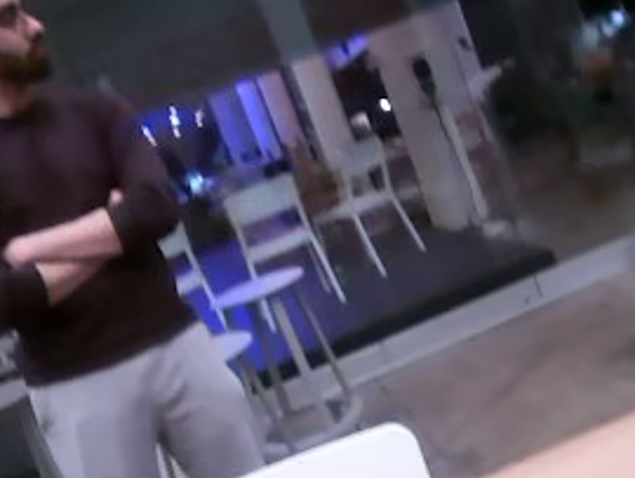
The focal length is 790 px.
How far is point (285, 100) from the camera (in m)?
3.429
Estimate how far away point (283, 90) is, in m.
3.421
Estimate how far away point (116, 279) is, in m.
1.450
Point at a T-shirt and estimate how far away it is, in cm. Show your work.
Location: (36, 168)
Edges: (15, 115), (99, 368)
Span in pixels = sqrt((99 - 15)^2 + (368 - 115)^2) = 267 px
Physical span: about 47.5 cm
Depth = focal length * physical span / span in pixels = 790 * 47.5 / 267 = 140.5 cm
